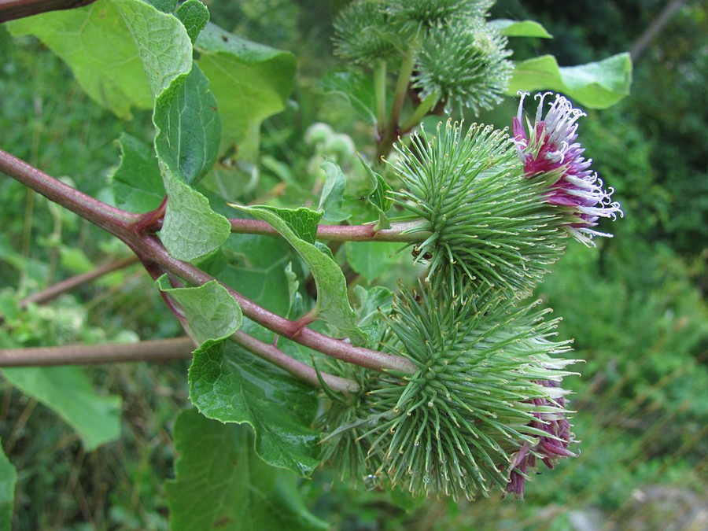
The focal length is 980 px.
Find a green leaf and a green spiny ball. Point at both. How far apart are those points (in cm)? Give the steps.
Green leaf: at (317, 266), depth ≈ 13.3 cm
Green spiny ball: at (452, 396), depth ≈ 14.4 cm
Gap across the image ≈ 2.7 cm
Depth gap = 14.4 - 13.3 = 1.1 cm
Straight-line distance = √(gap across the image² + depth gap²) = √(2.7² + 1.1²) = 2.9 cm
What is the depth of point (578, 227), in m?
0.15
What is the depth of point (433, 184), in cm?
14.7
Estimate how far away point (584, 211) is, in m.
0.14
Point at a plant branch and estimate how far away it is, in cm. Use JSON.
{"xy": [278, 321], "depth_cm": 14.1}
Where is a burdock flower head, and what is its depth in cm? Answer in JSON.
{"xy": [563, 166], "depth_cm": 14.1}
